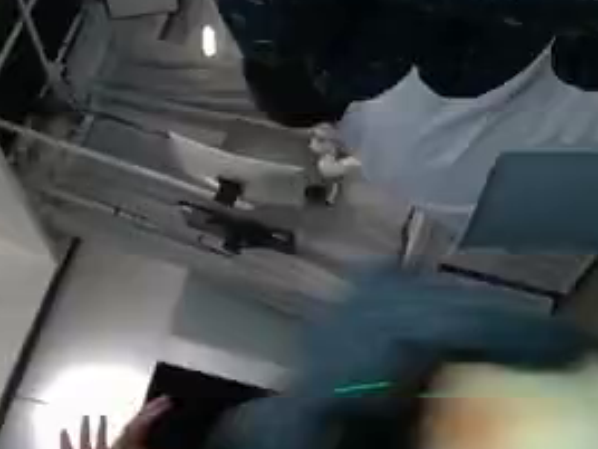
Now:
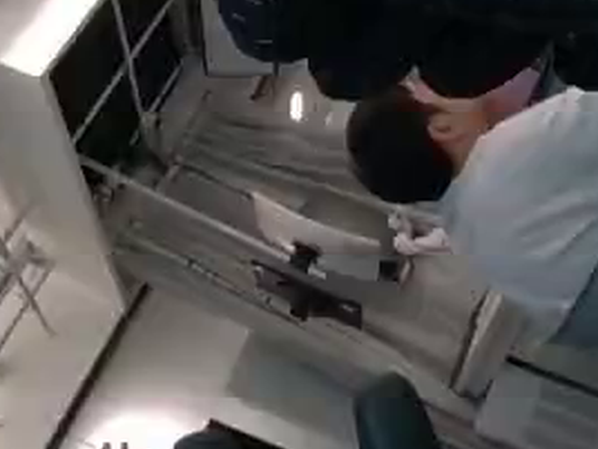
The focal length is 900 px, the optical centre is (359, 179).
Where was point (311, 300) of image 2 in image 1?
[242, 233]
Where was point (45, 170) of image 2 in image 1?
out of view
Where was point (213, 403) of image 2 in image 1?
[158, 345]
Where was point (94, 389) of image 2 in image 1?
[37, 348]
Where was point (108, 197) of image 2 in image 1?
[24, 155]
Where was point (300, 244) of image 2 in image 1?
[224, 179]
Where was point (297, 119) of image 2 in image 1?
[210, 54]
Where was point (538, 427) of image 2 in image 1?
hidden
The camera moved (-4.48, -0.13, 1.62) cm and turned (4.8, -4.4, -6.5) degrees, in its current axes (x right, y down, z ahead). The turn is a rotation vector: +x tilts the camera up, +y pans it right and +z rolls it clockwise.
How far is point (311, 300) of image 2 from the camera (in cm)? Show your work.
Same point in image 1: (242, 233)
Lens distortion: small
Without the rotation = (242, 233) rotated by (-4.8, 4.4, 6.5) degrees = (301, 299)
Disparity in x = 301 − 311 = -10 px
Pixels from centre = 301 − 359 = -58 px
Depth = (focal length × move right − pixels from centre × move ahead) ÷ disparity = (900 × (-4.48) − (-58) × 1.62) ÷ (-10) = (-4032 − (-93.96)) ÷ (-10) = -3938.04 ÷ (-10) = 393.8 cm
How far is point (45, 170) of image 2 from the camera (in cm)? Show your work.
Same point in image 1: out of view, so can't triangulate
Estimated depth ≈ 358.0 cm
